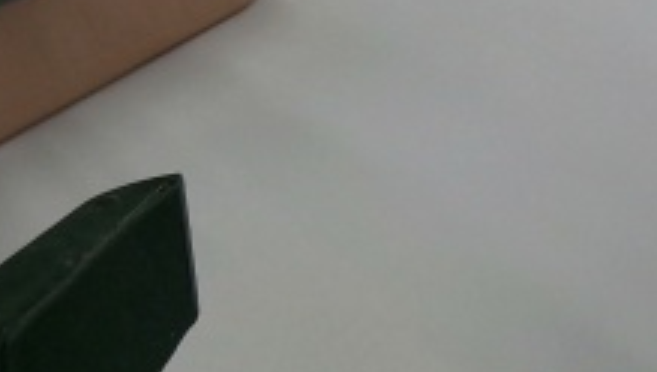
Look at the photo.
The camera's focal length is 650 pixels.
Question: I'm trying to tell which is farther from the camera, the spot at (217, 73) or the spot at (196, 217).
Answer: spot at (217, 73)

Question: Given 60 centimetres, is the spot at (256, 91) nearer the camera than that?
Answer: Yes.

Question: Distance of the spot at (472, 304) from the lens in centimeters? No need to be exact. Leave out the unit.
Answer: 25

